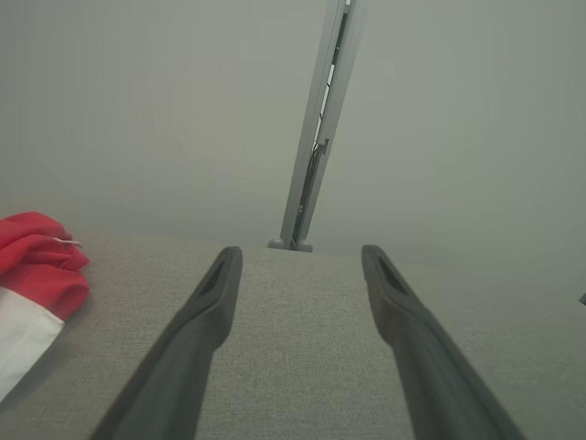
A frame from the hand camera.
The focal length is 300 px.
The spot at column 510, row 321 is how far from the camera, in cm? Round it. I'd estimate 39 centimeters.
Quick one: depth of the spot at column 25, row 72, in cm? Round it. I'd estimate 55 centimeters.
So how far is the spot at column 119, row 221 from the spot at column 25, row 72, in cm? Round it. Around 32 centimeters.
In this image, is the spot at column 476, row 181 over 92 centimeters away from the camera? No
